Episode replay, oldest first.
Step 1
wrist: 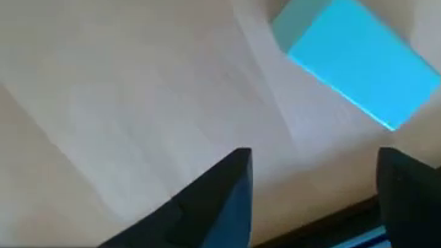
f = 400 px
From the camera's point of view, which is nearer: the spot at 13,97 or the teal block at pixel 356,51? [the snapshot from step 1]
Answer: the teal block at pixel 356,51
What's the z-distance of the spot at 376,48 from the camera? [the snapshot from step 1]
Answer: approximately 13.7cm
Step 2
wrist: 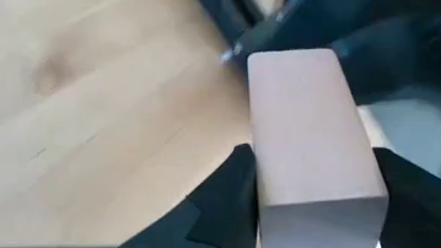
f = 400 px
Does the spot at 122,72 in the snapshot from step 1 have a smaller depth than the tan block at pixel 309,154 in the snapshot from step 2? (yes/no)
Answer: no
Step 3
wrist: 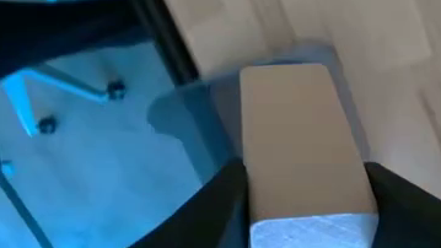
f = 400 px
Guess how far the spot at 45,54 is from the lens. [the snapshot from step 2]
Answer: approximately 35.9cm
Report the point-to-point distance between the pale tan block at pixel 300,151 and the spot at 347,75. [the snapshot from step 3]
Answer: approximately 23.2cm
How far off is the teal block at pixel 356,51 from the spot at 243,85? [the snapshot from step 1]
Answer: approximately 5.5cm
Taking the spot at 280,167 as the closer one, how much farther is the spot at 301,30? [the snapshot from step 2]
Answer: approximately 8.2cm
